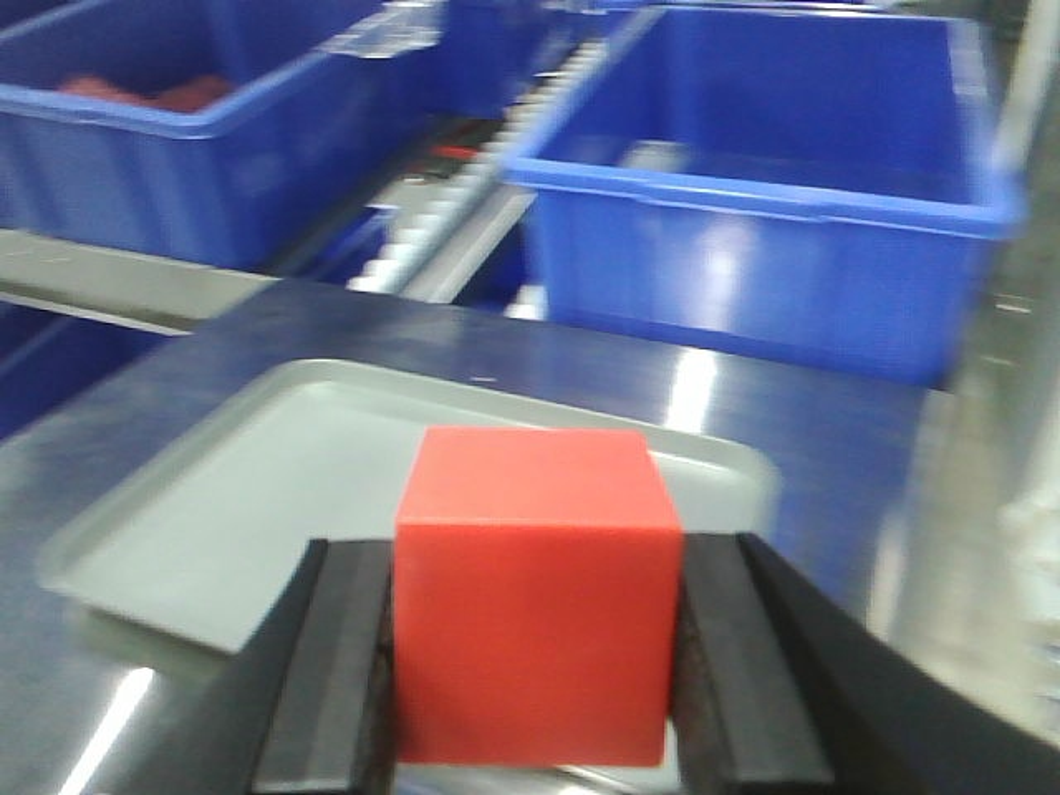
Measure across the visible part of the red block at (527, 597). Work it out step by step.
Real span ≈ 3.4 cm
Endpoints: (395, 594), (678, 601)
Span in the image = √((678 - 395)² + (601 - 594)²) = 283 px
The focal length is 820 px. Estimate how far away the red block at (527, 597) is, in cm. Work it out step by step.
Depth = focal length · real span / span in the image = 820 · 3.4 / 283 = 9.9 cm
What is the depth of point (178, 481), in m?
0.493
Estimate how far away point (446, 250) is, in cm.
81.4
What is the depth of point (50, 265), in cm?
83.2
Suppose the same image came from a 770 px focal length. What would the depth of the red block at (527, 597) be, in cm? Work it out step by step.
Depth = focal length · real span / span in the image = 770 · 3.4 / 283 = 9.3 cm
